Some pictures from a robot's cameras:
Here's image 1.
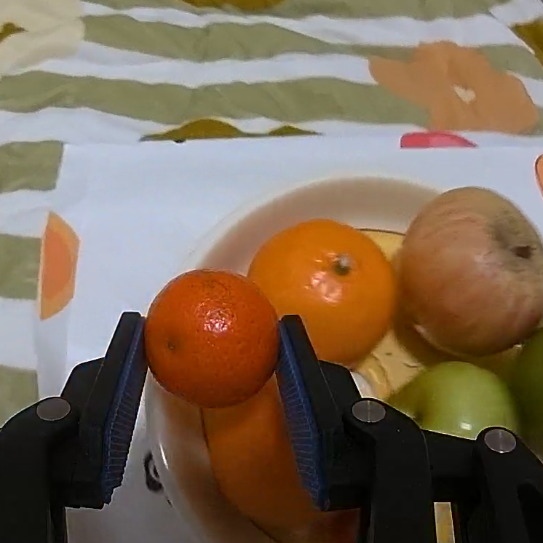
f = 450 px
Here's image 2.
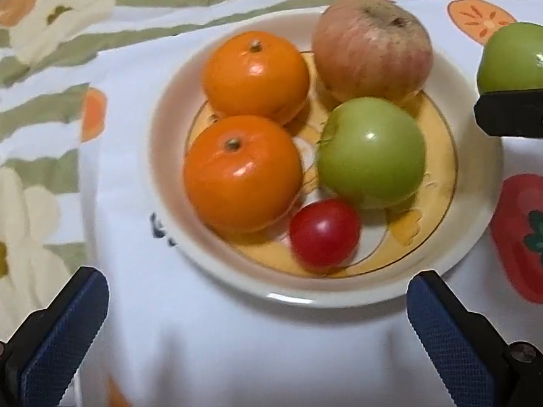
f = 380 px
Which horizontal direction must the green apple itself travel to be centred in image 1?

left

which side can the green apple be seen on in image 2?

right

